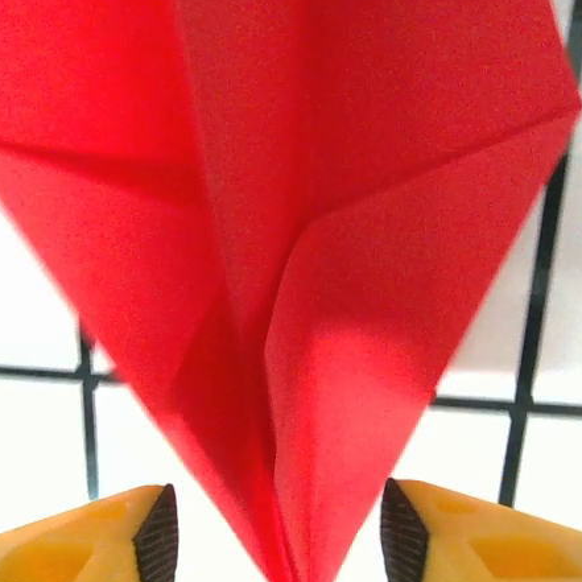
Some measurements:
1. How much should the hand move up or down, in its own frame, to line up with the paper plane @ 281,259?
up 0.039 meters
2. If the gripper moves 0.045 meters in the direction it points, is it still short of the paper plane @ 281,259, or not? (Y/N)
N
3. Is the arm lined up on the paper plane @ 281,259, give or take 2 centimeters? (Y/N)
N
